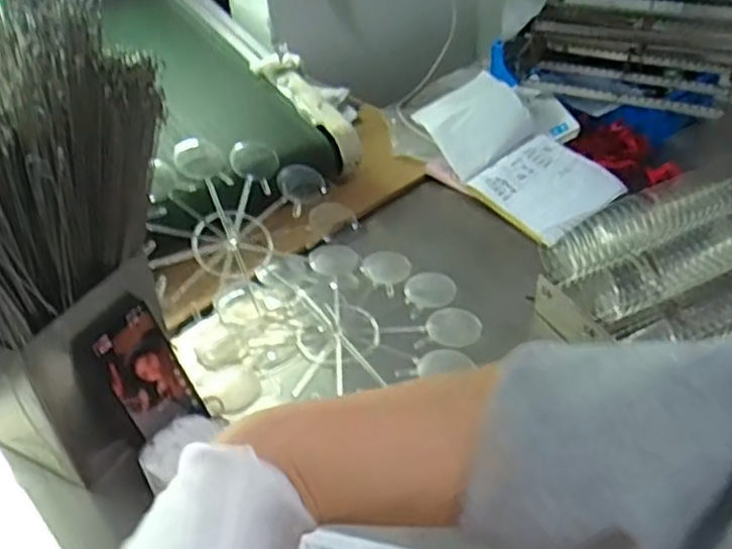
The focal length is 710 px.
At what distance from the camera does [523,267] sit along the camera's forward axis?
1043mm

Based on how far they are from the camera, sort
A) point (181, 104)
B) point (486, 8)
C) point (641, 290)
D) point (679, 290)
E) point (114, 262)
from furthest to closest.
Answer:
point (486, 8) > point (181, 104) > point (679, 290) > point (641, 290) > point (114, 262)

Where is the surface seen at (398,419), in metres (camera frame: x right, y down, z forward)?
(0.012, 0.055, 0.267)

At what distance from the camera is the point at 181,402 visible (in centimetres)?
72.6

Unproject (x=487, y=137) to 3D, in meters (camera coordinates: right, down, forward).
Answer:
(0.182, -0.205, 1.062)

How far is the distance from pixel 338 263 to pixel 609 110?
1.604ft

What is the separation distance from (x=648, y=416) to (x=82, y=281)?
519mm

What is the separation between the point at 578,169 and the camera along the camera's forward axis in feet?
3.278

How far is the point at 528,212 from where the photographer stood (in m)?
0.989

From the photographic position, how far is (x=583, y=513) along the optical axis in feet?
0.823

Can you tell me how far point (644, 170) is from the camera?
1058 millimetres

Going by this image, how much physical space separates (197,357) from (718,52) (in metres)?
0.854

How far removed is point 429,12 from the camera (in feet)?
5.461

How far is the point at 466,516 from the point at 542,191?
2.600 feet

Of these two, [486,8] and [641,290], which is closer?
[641,290]

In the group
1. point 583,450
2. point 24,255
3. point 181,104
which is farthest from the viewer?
point 181,104

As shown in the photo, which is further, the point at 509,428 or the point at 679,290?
the point at 679,290

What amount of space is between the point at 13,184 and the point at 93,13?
0.152 m

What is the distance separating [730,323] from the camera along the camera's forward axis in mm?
793

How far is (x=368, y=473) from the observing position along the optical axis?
0.266m

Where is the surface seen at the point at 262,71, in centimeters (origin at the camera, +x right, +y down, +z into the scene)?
(-16.0, -31.4, 109.3)

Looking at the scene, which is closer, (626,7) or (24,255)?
(24,255)

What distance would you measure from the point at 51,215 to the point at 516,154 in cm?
67.8
